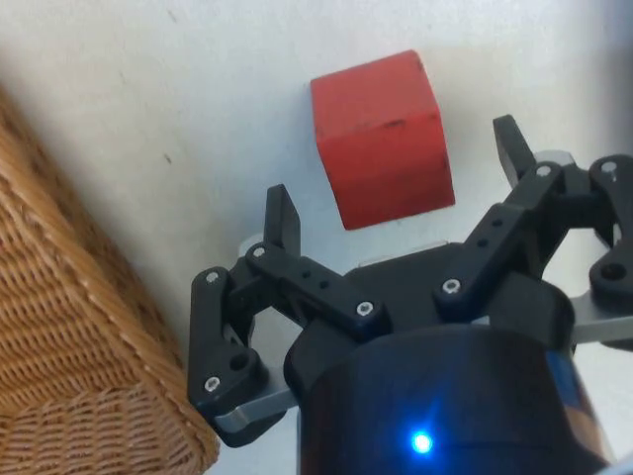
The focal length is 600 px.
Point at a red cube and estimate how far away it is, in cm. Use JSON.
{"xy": [379, 133], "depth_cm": 22.6}
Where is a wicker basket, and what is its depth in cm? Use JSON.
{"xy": [93, 400], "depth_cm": 39.7}
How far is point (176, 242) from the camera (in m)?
0.327
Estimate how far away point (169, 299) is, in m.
0.357
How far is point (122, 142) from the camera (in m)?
0.284
